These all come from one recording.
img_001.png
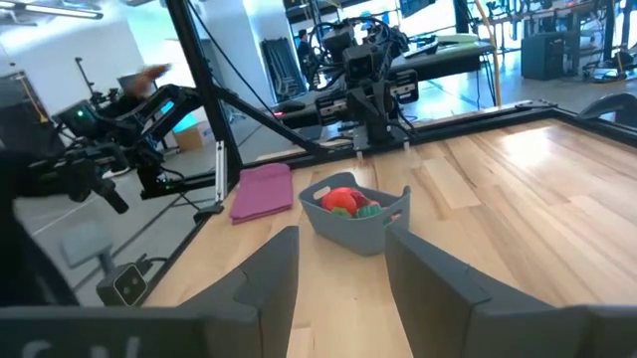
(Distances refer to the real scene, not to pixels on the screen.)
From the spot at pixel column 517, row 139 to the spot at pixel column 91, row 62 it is two hundred twenty-four inches.
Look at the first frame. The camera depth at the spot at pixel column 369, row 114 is twenty-one inches.
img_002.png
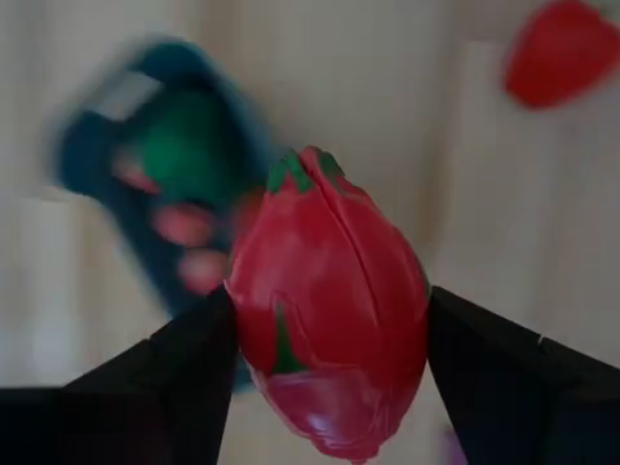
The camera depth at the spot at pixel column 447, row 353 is four inches.
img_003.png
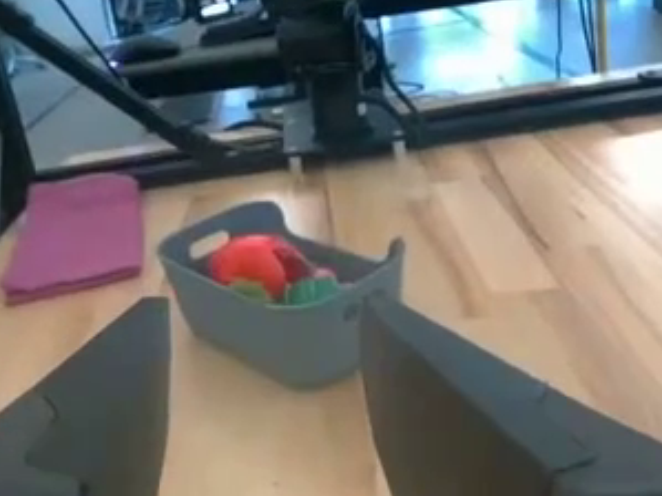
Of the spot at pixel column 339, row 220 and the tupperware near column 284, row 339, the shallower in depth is the tupperware near column 284, row 339.
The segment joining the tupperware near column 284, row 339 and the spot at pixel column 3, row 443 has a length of fourteen inches.
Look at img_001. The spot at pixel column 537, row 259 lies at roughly thirteen inches from the camera.
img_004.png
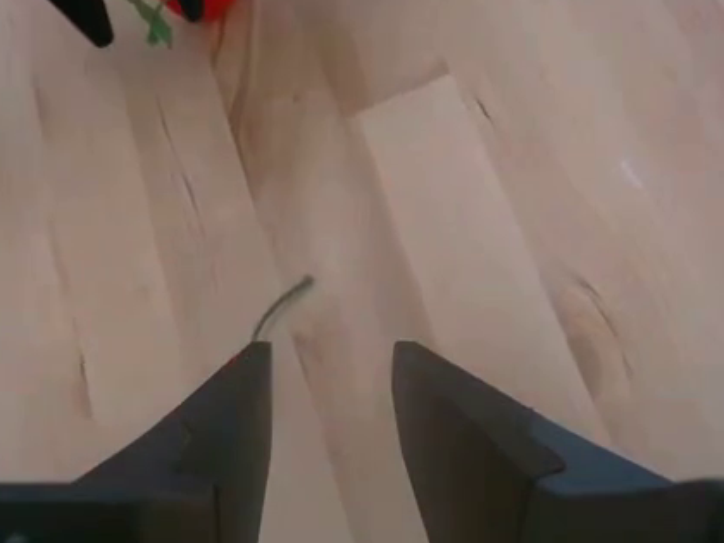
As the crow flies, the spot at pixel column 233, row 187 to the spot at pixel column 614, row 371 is six inches.
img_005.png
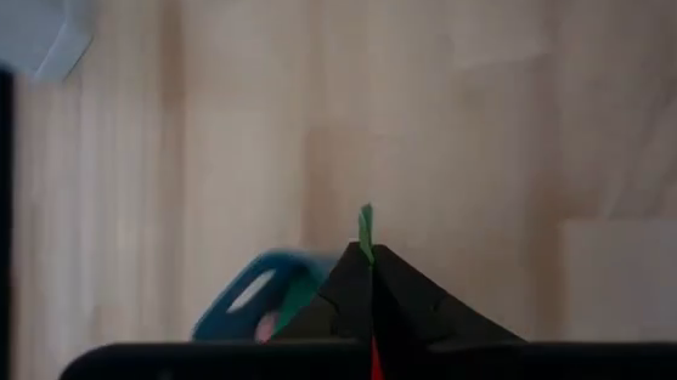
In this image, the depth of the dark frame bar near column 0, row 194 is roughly seventeen inches.
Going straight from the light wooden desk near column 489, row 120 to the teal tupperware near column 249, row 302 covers six inches.
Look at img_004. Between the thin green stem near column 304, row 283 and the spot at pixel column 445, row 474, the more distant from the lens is the thin green stem near column 304, row 283.
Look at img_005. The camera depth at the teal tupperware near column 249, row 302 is eight inches.
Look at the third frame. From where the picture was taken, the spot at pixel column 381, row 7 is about forty-two inches away.
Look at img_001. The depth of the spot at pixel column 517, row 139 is twenty-five inches.
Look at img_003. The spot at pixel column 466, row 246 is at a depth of twenty-two inches.
